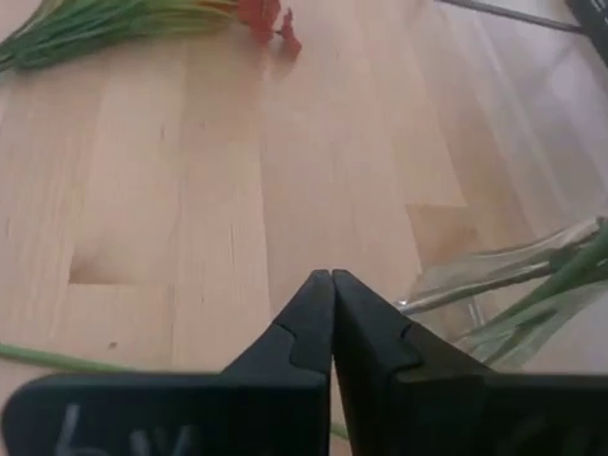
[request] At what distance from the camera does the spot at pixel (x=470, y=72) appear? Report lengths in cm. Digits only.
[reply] 36.4
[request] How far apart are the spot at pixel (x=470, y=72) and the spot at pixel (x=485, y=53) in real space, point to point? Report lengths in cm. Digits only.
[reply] 4.4
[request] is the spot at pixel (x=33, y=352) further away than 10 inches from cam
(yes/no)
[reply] no
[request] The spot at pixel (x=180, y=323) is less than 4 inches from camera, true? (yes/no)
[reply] no
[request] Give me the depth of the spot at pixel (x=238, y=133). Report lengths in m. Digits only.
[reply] 0.254
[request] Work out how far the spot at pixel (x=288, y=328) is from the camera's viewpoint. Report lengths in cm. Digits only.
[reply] 7.2
